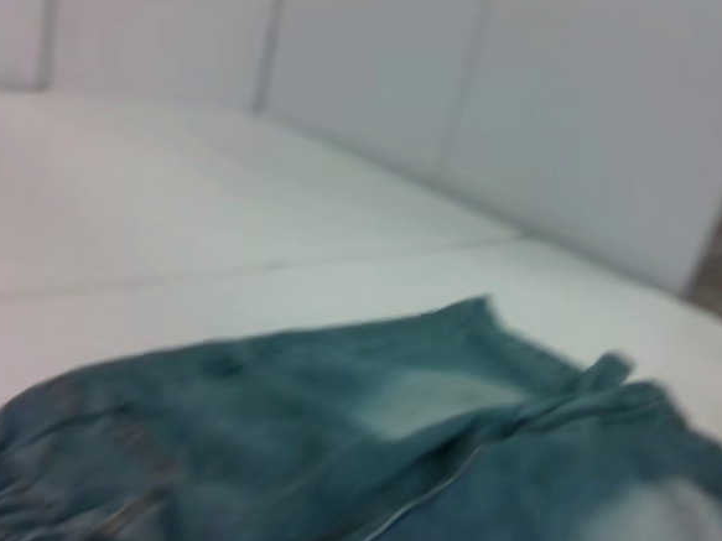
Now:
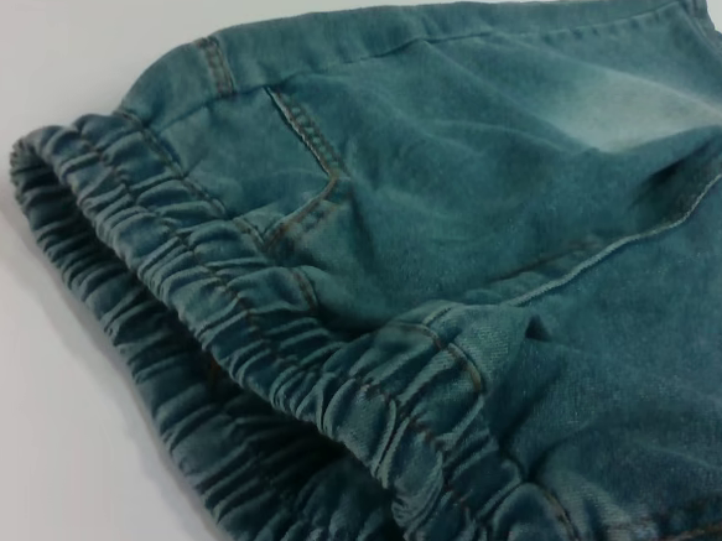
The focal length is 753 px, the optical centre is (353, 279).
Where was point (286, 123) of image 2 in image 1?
[122, 439]
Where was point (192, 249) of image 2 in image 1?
out of view
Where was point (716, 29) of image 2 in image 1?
[505, 331]
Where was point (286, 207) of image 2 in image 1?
[111, 508]
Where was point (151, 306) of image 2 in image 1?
out of view
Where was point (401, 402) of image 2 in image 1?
out of view
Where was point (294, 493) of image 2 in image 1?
out of view
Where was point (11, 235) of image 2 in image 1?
out of view
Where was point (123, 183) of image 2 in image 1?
out of view
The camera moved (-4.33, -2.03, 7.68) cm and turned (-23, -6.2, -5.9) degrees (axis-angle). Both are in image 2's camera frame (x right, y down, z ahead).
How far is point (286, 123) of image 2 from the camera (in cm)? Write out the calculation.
Match in image 1: (122, 439)
Lens distortion: small
Without the rotation = (122, 439) rotated by (23, 6.2, 5.9) degrees = (210, 113)
Disparity in x = 210 - 286 = -76 px
Pixels from centre = 210 - 353 = -143 px
Depth = (focal length * move right - pixels from centre * move ahead) / disparity = (753 * (-4.33) - (-143) * 7.68) / (-76) = (-3260.49 - (-1098.24)) / (-76) = -2162.25 / (-76) = 28.5 cm
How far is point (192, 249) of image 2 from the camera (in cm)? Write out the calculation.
Match in image 1: out of view, so can't triangulate
Estimated depth: about 20.7 cm
